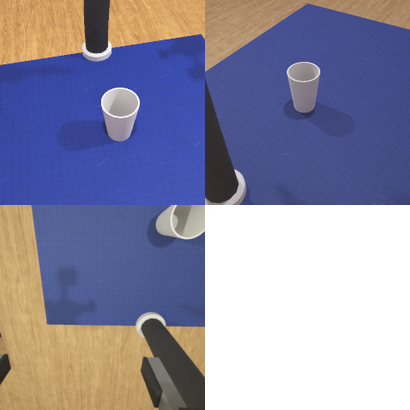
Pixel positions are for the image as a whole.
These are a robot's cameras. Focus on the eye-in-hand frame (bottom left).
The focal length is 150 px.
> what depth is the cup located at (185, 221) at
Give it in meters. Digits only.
0.370
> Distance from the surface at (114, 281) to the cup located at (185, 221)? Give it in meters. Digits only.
0.219
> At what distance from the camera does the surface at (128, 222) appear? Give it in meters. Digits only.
0.395
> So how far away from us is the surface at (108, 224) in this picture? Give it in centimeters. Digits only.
39.4
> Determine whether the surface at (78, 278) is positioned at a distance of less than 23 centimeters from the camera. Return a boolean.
False
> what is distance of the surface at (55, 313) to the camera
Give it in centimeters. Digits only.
48.7
